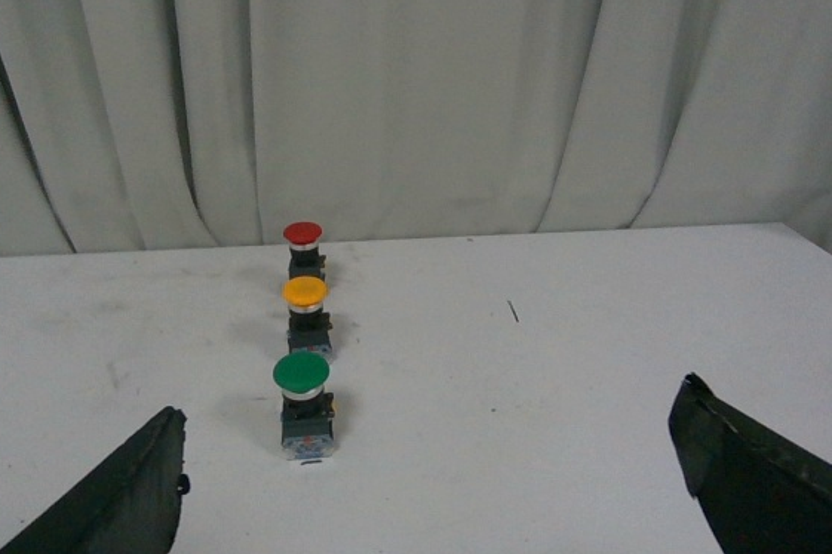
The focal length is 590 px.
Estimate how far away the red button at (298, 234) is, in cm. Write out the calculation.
True span ≈ 3.6 cm
Edge pixels: (284, 234), (321, 234)
Span in pixels = 321 − 284 = 37 px
Distance = focal length × true span / span in pixels = 590 × 3.6 / 37 = 57.4 cm
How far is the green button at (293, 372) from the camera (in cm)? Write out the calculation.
True span ≈ 3.7 cm
Edge pixels: (273, 372), (328, 372)
Span in pixels = 328 − 273 = 55 px
Distance = focal length × true span / span in pixels = 590 × 3.7 / 55 = 39.7 cm
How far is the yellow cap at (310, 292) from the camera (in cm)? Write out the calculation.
True span ≈ 3.5 cm
Edge pixels: (284, 292), (327, 292)
Span in pixels = 327 − 284 = 43 px
Distance = focal length × true span / span in pixels = 590 × 3.5 / 43 = 48.0 cm
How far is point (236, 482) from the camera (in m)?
0.413
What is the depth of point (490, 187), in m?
0.679
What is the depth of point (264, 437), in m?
0.448
